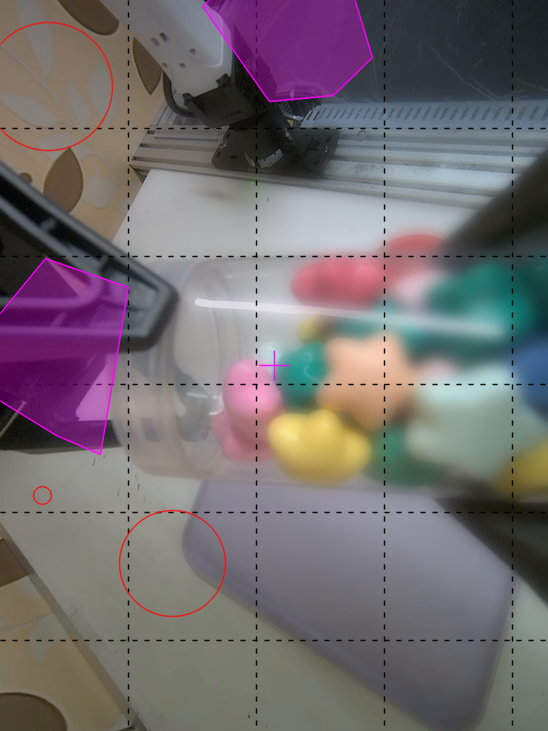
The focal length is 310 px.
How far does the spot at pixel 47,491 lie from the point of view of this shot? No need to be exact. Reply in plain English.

Somewhere near 508 mm.

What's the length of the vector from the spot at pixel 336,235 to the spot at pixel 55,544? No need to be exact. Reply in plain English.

approx 610 mm

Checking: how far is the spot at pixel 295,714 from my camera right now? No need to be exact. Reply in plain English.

297 mm, roughly.

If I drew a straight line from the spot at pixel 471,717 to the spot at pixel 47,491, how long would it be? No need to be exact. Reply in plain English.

Roughly 580 mm in a straight line.

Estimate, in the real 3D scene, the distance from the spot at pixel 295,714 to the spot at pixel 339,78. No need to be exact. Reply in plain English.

I'd say 789 mm.

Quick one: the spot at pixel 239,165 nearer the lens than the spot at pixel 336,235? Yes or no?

no

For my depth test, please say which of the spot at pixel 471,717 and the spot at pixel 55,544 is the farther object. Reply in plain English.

My answer is the spot at pixel 55,544.

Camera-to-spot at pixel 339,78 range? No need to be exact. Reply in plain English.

Somewhere near 461 mm.

